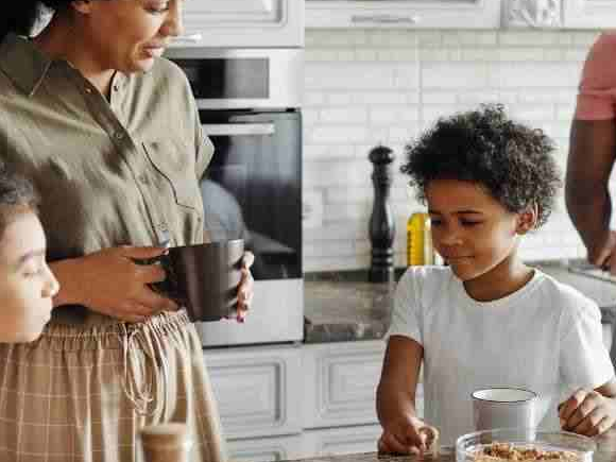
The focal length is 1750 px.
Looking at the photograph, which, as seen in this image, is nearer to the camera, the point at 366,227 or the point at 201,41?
the point at 201,41

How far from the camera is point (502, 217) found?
7.87ft

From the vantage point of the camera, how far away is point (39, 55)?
2.23m

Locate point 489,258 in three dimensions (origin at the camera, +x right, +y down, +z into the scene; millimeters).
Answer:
(248, 38, 2383)

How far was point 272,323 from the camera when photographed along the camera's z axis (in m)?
3.37

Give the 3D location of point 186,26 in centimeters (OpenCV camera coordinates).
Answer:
(-23, -39, 331)

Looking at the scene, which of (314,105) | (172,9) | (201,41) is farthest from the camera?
(314,105)

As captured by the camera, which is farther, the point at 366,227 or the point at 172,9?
the point at 366,227

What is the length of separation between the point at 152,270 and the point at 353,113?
6.21ft

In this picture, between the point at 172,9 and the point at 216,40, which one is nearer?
the point at 172,9

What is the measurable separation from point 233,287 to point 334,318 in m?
1.37

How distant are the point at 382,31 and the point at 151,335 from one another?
5.98 ft

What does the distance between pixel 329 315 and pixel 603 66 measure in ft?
2.89

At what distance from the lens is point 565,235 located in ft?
13.7

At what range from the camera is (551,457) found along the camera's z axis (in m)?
1.83

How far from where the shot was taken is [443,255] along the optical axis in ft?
7.95

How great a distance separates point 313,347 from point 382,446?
1.31m

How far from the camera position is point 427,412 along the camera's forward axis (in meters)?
2.44

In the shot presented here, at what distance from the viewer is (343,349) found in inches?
135

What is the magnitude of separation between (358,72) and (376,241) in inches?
15.2

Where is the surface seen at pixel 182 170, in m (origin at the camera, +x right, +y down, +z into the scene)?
(-0.17, -0.08, 2.35)

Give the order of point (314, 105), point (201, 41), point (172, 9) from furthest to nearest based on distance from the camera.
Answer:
point (314, 105) → point (201, 41) → point (172, 9)

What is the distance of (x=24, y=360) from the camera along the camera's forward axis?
2.21 metres
